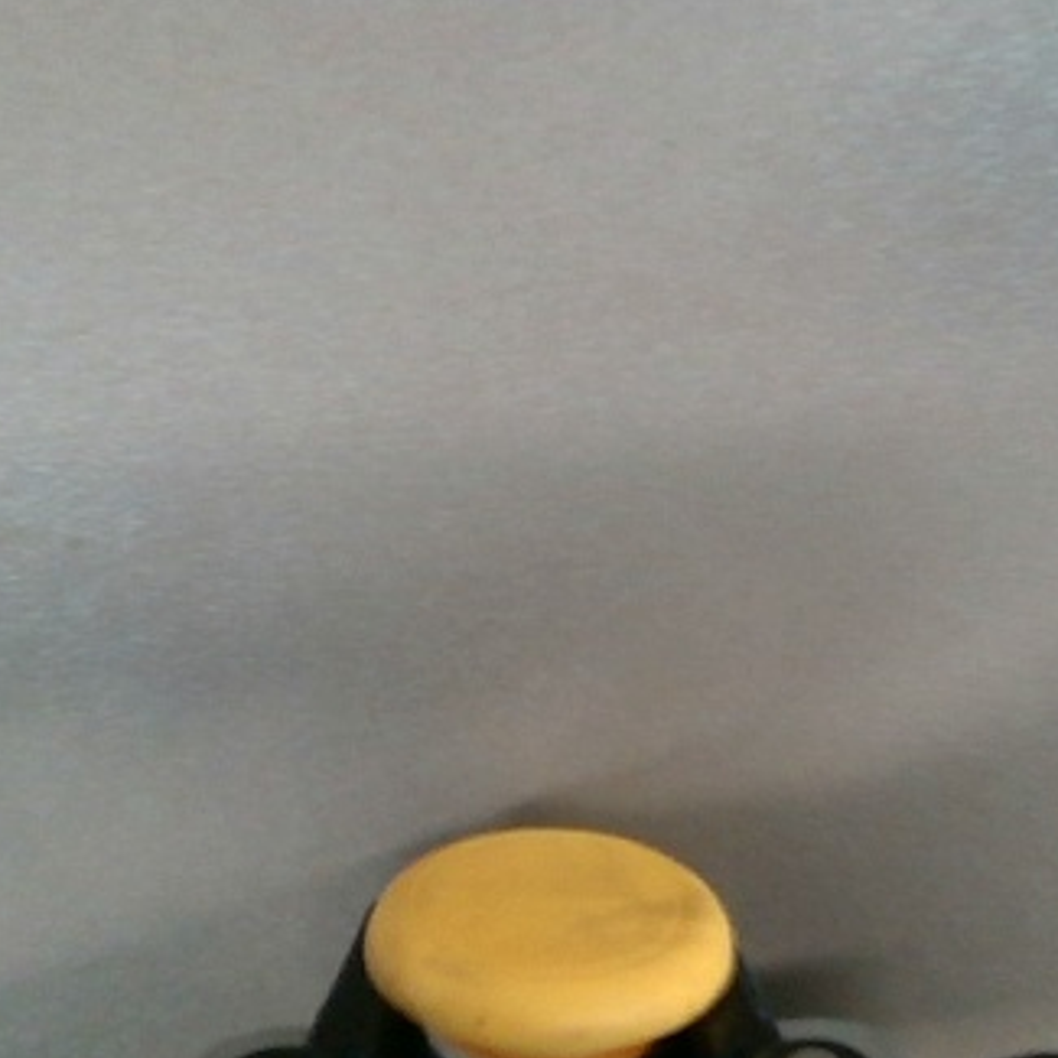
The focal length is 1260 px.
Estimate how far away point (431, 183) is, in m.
0.143
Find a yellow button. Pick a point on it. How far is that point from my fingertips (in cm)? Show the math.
Where the fingertips would meet: at (549, 965), depth ≈ 16.4 cm
Yellow button: at (548, 948), depth ≈ 12.4 cm
Ahead = object depth - fingertip depth = 12.4 - 16.4 = -4.0 cm
Right of the fingertips ≈ 0.3 cm
Down from the fingertips ≈ -1.6 cm
Straight-line distance = sqrt(ahead^2 + right^2 + down^2) = sqrt((-4.0)^2 + 0.3^2 + (-1.6)^2) = 4.3 cm
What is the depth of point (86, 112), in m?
0.145
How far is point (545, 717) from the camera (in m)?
0.152
